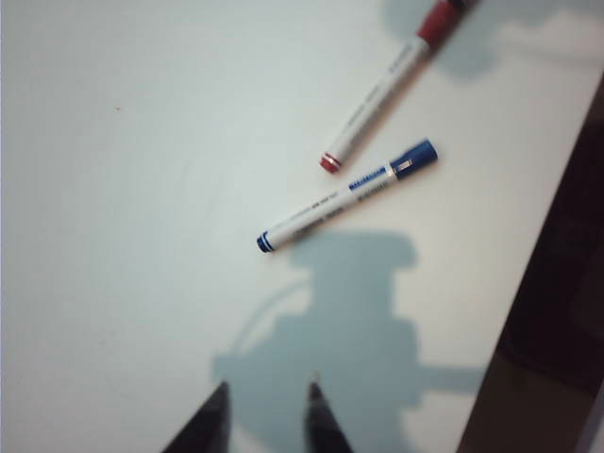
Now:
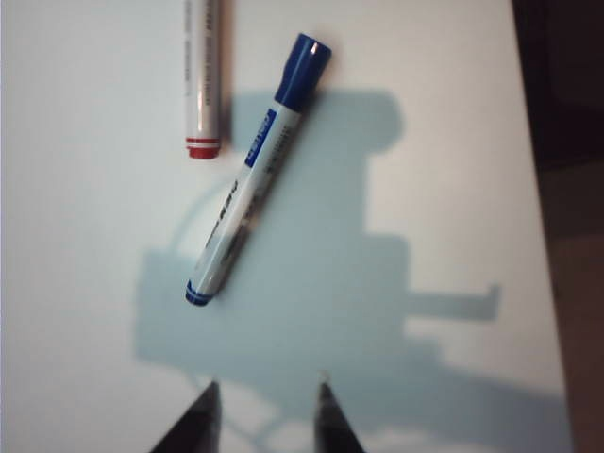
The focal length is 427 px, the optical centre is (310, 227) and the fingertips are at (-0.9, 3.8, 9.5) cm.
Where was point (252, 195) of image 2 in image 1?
[339, 206]
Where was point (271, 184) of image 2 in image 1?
[354, 206]
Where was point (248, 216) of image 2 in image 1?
[329, 216]
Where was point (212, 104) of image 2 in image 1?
[352, 145]
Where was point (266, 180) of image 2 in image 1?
[353, 202]
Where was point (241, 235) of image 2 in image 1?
[316, 224]
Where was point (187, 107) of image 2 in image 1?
[338, 138]
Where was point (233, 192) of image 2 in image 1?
[330, 197]
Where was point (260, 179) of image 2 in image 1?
[350, 200]
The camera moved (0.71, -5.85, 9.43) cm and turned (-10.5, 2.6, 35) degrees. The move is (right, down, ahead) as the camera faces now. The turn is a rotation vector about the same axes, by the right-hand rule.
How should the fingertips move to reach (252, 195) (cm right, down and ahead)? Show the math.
Match in image 1: (339, 206)
Lens distortion: small
Without the rotation = (339, 206) rotated by (10.5, -2.6, -35) degrees = (280, 123)
Parallax in y = 123 - 195 = -72 px
Pixels from centre = 123 - 227 = -104 px
Depth = (focal length * move down - pixels from centre * move ahead) / parallax = (427 * (-5.85) - (-104) * 9.43) / (-72) = (-2497.95 - (-980.72)) / (-72) = -1517.23 / (-72) = 21.1 cm
Right of the camera = (x - centre x) * depth / focal length = (252 - 310) * 21.1 / 427 = -2.9 cm
Down from the camera = (y - centre y) * depth / focal length = (195 - 227) * 21.1 / 427 = -1.6 cm
Offset = (right, down, depth) - fingertips = (-2.9, -1.6, 21.1) - (-0.9, 3.8, 9.5) = (-2.0, -5.4, 11.6) cm
Would the fingertips close on that exact spot? no
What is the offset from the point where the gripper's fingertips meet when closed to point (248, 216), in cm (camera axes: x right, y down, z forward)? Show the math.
Match in image 1: (329, 216)
Lens distortion: small
Without the rotation = (329, 216) rotated by (10.5, -2.6, -35) degrees = (277, 138)
Parallax in y = 138 - 216 = -78 px
Pixels from centre = 138 - 227 = -89 px
Depth = (focal length * move down - pixels from centre * move ahead) / parallax = (427 * (-5.85) - (-89) * 9.43) / (-78) = (-2497.95 - (-839.27)) / (-78) = -1658.68 / (-78) = 21.3 cm
Right of the camera = (x - centre x) * depth / focal length = (248 - 310) * 21.3 / 427 = -3.1 cm
Down from the camera = (y - centre y) * depth / focal length = (216 - 227) * 21.3 / 427 = -0.5 cm
Offset = (right, down, depth) - fingertips = (-3.1, -0.5, 21.3) - (-0.9, 3.8, 9.5) = (-2.2, -4.3, 11.8) cm
Would the fingertips close on that exact spot? no
